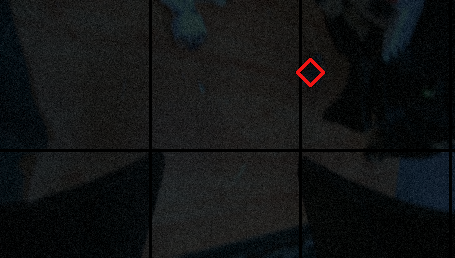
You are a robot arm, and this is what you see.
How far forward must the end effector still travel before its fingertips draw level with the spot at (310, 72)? Close to 240 millimeters.
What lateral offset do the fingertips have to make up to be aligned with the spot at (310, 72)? Should be 126 millimeters right.
